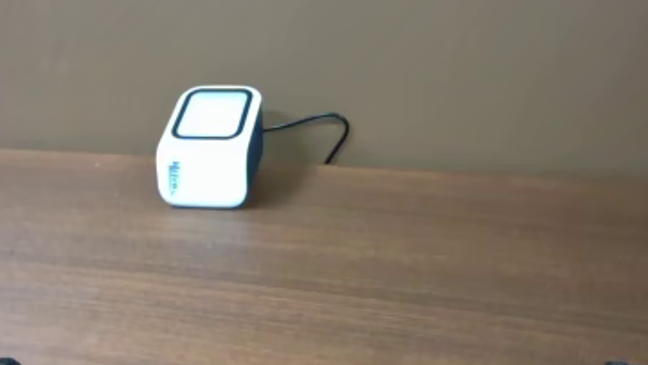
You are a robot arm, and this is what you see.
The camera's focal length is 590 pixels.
Please report the distance between the lens and the table at (283, 356).
a. 0.898 m b. 0.380 m c. 0.584 m
Answer: b
Please report the distance between the lens and the spot at (422, 159).
a. 0.387 m b. 0.656 m c. 1.112 m
Answer: b
Please report the distance between the lens and the white scanner at (211, 150).
a. 0.547 m b. 1.312 m c. 0.847 m d. 0.353 m
Answer: a
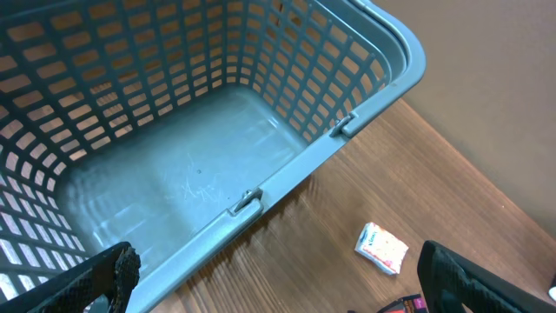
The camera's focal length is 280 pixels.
Please report the distance between the lens and the spot at (349, 217).
a. 0.292 m b. 0.491 m c. 0.173 m
Answer: b
Please report the distance between the lens and the small red packet at (381, 248).
a. 0.440 m b. 0.262 m
Answer: a
Please report the distance between the lens and the spot at (187, 130).
a. 0.818 m b. 0.477 m c. 1.405 m
Answer: b
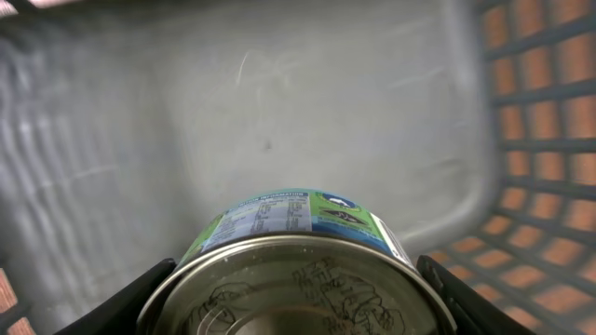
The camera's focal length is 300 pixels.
Please report the distance between the lens and the grey basket at (278, 102).
a. 0.220 m b. 0.368 m
Answer: a
Please report the distance between the lens and the spot at (173, 68).
a. 0.420 m b. 0.204 m
Answer: b
Please report the distance between the lens and the spot at (74, 38).
a. 0.190 m b. 0.106 m
Answer: a
